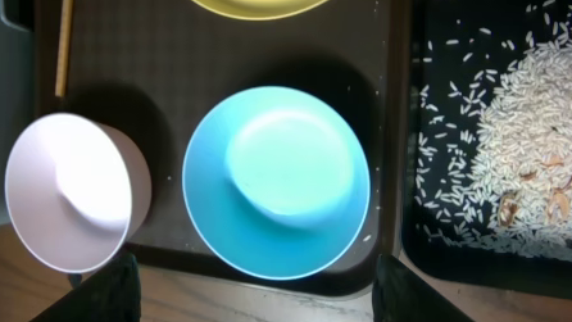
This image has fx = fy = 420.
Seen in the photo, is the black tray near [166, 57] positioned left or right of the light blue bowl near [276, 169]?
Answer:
left
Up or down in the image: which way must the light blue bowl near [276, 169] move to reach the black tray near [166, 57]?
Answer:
up
